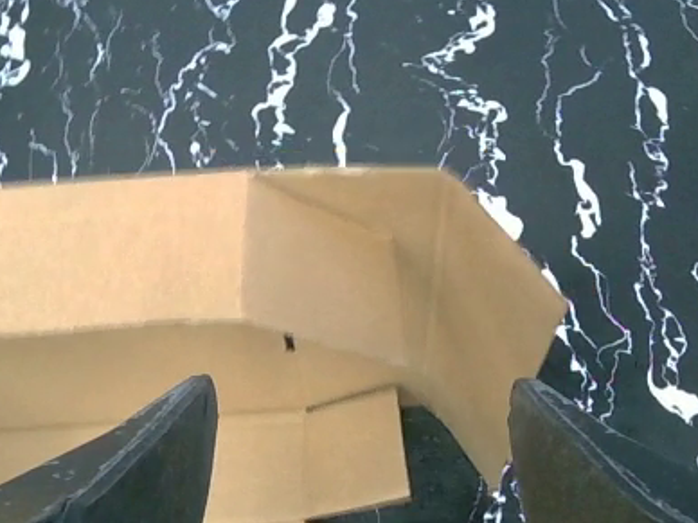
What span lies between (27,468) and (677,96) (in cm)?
43.3

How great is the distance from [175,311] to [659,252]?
11.58 inches

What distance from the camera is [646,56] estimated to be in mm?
450

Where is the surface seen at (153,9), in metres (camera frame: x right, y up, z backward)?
(-0.136, 0.176, -0.506)

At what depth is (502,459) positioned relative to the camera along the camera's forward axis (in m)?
0.326

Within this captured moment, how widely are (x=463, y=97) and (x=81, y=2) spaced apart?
283mm

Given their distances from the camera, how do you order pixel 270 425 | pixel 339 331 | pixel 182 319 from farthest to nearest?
pixel 270 425
pixel 339 331
pixel 182 319

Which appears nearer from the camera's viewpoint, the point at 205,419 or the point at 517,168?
the point at 205,419

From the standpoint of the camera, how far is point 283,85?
46.8 cm

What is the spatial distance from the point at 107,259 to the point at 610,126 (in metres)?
0.329

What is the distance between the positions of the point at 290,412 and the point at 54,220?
186 mm

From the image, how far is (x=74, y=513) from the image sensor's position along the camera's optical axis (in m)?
0.080

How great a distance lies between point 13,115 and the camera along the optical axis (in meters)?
0.480

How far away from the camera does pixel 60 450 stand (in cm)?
37.1

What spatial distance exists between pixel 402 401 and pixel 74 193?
20.6 cm

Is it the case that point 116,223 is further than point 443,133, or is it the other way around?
point 443,133

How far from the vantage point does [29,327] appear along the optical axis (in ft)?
0.677

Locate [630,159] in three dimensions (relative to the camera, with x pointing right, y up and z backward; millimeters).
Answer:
(168, 61, -420)

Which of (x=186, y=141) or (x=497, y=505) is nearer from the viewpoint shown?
(x=497, y=505)

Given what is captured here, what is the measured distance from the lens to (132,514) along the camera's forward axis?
0.314ft

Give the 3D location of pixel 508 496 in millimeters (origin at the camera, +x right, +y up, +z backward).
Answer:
(80, -119, -346)

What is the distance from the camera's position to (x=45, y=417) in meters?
0.363

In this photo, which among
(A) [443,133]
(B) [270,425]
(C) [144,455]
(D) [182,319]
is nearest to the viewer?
(C) [144,455]
